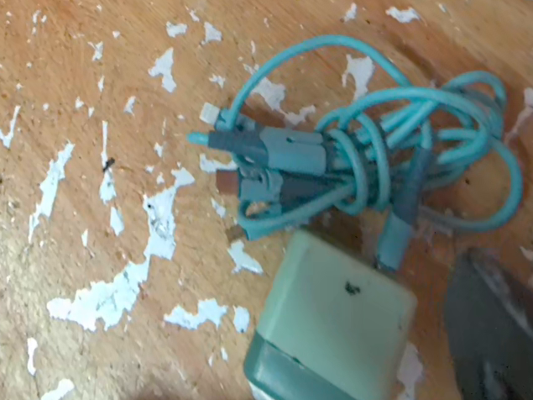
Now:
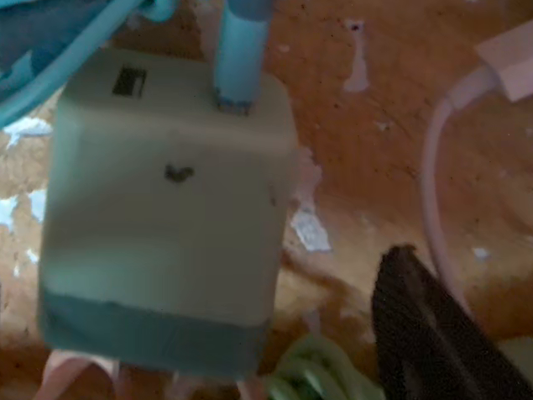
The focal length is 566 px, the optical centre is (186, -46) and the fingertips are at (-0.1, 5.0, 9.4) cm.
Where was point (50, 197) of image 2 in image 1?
[279, 281]
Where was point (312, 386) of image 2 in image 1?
out of view
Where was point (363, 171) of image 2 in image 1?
[450, 379]
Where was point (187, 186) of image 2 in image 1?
[355, 298]
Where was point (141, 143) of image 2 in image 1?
[335, 266]
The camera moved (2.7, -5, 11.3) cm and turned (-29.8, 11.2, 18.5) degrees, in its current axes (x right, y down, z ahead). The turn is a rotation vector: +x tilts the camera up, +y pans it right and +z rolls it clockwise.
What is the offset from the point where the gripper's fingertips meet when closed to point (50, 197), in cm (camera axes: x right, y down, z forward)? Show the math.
Same point in image 1: (279, 281)
Lens distortion: small
With the camera's turn undone = (279, 281) rotated by (29.8, -11.2, -18.5) degrees = (203, -65)
Disparity in y = -65 - 197 = -262 px
Pixels from centre = -65 - (-46) = -19 px
Depth = (focal length · move down - pixels from centre · move ahead) / disparity = (566 · (-5) - (-19) · 11.3) / (-262) = (-2830 - (-214.7)) / (-262) = -2615.3 / (-262) = 10.0 cm
Right of the camera ≈ -2.4 cm
Down from the camera ≈ 4.0 cm
From the fingertips = (right, down, depth) - fingertips = (-2.4, 4.0, 10.0) - (-0.1, 5.0, 9.4) = (-2.3, -1.0, 0.6) cm
Between the fingers? maybe
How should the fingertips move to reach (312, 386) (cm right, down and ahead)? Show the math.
Same point in image 1: out of view, so can't triangulate
Depth ≈ 11.2 cm
Right of the camera ≈ 2.5 cm
Down from the camera ≈ 8.0 cm
From the fingertips = (right, down, depth) - fingertips = (2.5, 8.0, 11.2) - (-0.1, 5.0, 9.4) = (2.6, 3.0, 1.8) cm
Between the fingers? no
